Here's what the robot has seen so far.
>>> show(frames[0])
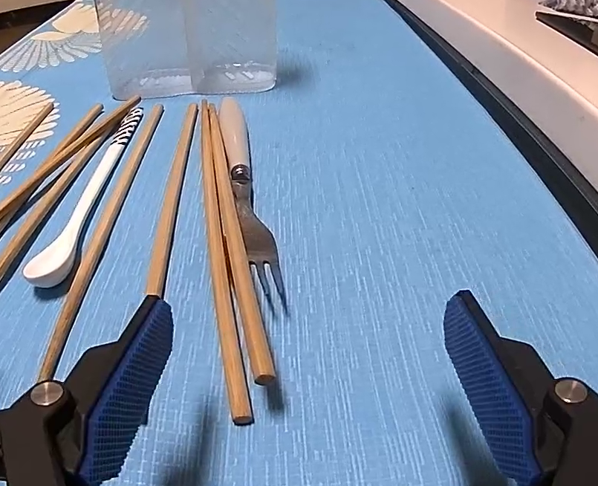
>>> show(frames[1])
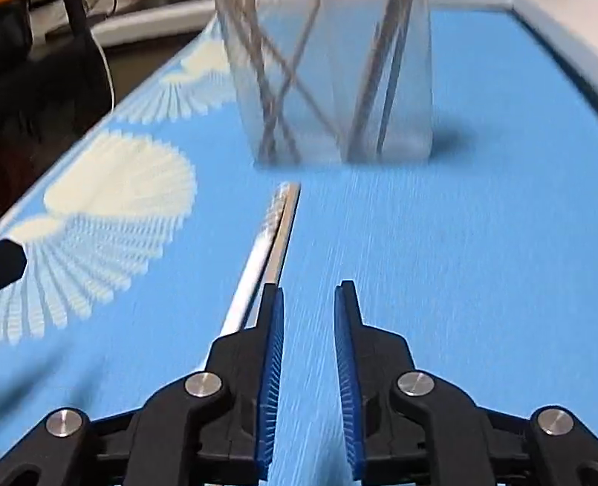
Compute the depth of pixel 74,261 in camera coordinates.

290 millimeters

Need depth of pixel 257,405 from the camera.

80 millimeters

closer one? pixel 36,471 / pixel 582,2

pixel 36,471

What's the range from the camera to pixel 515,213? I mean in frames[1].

263 millimeters

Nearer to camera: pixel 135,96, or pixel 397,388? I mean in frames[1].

pixel 397,388

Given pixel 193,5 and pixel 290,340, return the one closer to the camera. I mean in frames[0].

pixel 290,340

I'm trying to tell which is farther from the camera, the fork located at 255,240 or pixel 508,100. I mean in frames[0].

pixel 508,100

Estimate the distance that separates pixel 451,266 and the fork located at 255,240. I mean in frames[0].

91 millimeters

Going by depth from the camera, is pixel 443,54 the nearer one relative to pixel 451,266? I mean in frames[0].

no

